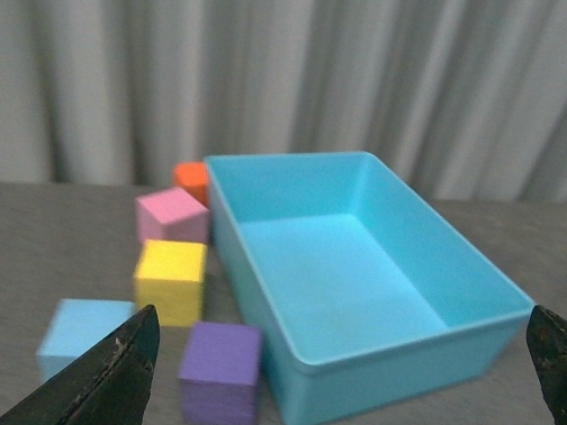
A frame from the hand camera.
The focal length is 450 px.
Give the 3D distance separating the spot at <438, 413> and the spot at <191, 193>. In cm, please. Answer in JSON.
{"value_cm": 37.5}
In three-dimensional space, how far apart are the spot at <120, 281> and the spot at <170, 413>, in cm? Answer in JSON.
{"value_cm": 17.6}
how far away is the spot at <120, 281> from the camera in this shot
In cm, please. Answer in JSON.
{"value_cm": 49.7}
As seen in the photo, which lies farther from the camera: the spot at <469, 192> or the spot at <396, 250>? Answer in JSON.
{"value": "spot at <469, 192>"}
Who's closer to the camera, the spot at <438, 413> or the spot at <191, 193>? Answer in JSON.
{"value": "spot at <438, 413>"}
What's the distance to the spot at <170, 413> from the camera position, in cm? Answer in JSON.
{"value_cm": 37.3}
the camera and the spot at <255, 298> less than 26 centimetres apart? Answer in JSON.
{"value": false}
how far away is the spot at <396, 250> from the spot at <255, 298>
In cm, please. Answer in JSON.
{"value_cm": 25.1}
